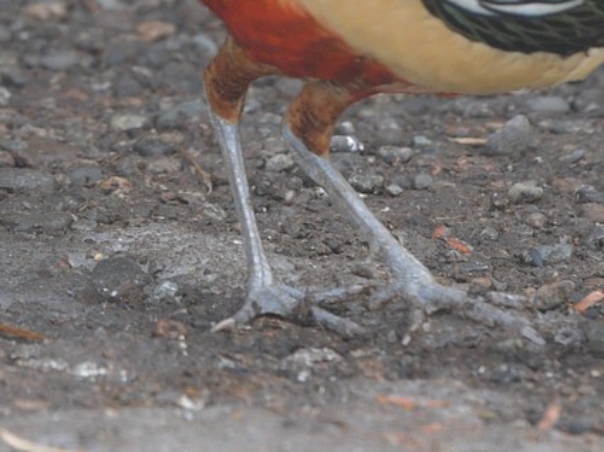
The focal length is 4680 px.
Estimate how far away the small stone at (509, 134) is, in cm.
630.9
